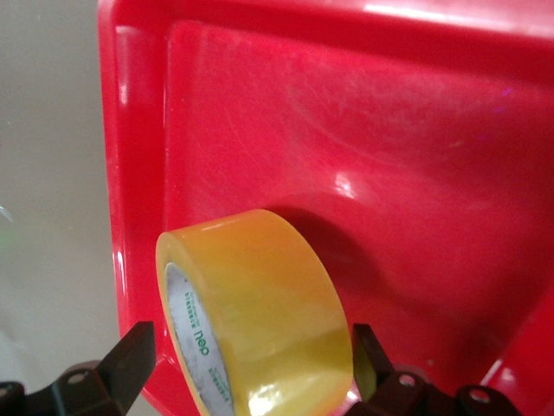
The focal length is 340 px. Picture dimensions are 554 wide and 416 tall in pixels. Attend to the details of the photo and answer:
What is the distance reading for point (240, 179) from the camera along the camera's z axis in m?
0.198

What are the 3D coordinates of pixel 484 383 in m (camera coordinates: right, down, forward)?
(0.096, 0.081, 0.155)

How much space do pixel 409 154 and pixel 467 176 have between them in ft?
0.079

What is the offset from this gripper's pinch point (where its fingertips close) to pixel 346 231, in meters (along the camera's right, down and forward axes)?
(0.045, -0.048, 0.007)

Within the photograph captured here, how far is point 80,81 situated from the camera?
256mm

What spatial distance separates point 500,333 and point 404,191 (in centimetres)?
7.4

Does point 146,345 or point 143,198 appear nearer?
point 146,345

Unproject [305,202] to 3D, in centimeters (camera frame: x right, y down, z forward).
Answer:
(1.4, -0.4, 17.9)

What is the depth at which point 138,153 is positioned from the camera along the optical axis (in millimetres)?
214

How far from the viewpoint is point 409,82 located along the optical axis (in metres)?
0.134

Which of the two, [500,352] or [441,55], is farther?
[500,352]

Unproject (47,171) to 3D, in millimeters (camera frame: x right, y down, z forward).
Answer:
(-232, -38, 331)

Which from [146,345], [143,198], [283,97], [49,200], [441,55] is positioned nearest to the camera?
[441,55]

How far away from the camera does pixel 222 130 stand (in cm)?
19.4

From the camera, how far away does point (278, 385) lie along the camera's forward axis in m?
0.118

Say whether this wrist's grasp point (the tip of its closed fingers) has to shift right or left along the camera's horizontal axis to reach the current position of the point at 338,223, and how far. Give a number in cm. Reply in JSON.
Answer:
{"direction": "right", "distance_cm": 4.1}

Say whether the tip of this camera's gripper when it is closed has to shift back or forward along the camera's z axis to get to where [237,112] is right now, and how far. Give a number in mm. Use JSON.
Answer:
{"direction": "forward", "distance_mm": 21}

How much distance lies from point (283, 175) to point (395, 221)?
0.062m

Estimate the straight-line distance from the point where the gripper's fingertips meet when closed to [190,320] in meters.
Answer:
0.045

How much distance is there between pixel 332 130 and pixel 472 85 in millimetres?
59

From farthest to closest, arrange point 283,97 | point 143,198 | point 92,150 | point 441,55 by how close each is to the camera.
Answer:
point 92,150
point 143,198
point 283,97
point 441,55

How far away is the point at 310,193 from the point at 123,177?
0.123 meters

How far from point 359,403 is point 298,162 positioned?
11.5 centimetres

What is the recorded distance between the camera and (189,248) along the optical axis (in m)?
0.132

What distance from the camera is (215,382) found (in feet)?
0.587

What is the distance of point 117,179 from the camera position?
0.214 m

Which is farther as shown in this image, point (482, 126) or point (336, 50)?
point (336, 50)
